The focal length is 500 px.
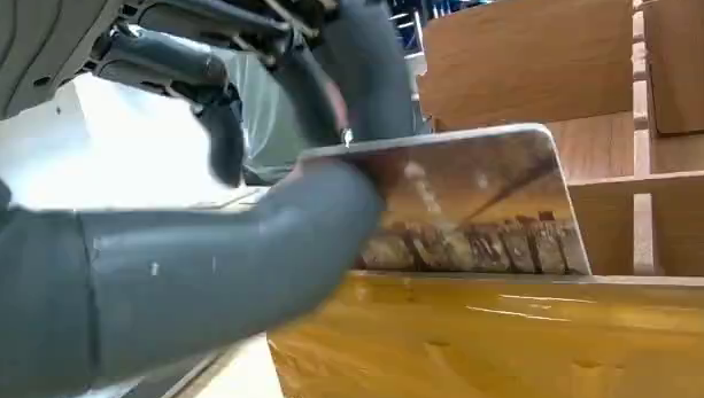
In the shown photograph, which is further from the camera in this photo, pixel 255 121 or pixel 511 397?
pixel 255 121

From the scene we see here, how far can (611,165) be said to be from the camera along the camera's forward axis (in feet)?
0.65

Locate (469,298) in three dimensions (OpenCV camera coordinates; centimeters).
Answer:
(2.6, 2.2, 11.4)

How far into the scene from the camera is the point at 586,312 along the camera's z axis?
0.333 ft

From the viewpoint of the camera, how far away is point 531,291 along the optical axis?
0.348 ft

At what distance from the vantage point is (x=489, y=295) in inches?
4.36

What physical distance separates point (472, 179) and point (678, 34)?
0.468ft

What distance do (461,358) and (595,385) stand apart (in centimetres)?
2.8

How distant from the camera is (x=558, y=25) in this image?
0.740ft

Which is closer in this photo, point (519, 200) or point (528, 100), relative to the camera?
point (519, 200)

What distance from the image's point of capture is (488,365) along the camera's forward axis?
0.12m

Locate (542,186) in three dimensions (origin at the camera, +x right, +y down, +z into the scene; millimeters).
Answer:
(34, -2, 91)

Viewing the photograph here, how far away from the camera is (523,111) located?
0.25m

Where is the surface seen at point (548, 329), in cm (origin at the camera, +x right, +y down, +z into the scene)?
(4.1, 2.7, 10.7)

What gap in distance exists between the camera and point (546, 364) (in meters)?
0.11

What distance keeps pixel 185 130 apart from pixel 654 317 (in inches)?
24.88

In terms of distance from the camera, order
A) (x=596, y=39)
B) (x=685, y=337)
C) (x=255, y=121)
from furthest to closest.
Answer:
(x=255, y=121) > (x=596, y=39) > (x=685, y=337)

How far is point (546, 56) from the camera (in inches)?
9.16

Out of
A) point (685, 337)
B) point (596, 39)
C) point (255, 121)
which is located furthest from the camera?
point (255, 121)

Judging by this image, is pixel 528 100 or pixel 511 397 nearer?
pixel 511 397

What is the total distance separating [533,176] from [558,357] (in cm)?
4.2

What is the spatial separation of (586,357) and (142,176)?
0.58 meters

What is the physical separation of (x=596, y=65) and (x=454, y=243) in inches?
6.25
